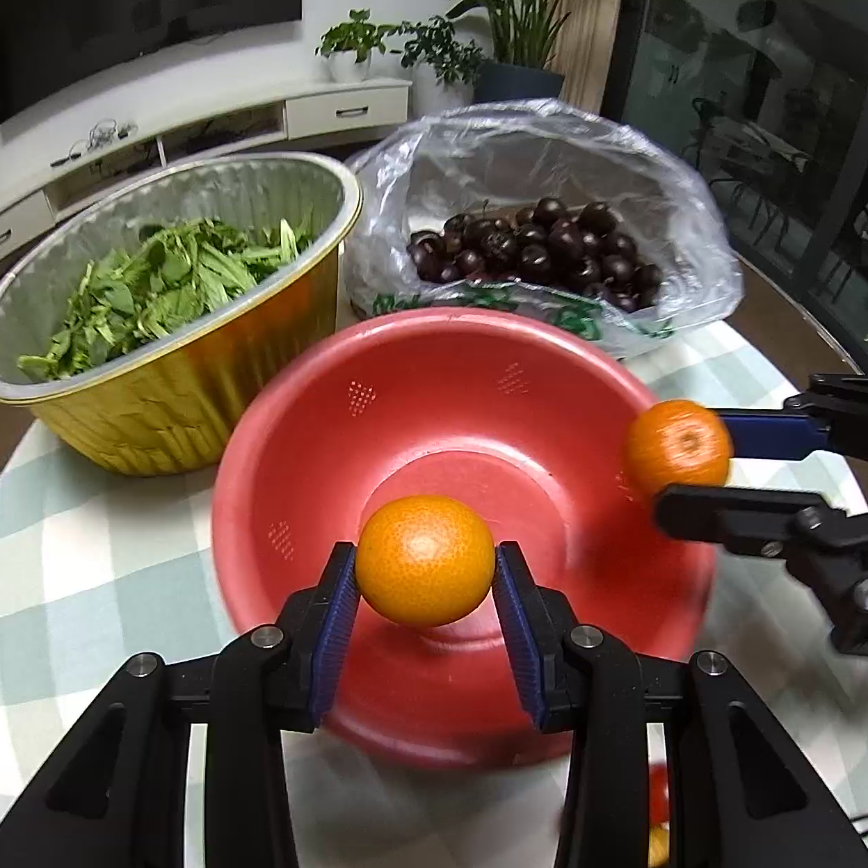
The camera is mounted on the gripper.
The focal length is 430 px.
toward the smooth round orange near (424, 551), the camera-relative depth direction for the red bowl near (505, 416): closer
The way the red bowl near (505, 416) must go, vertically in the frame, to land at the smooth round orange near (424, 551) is down.
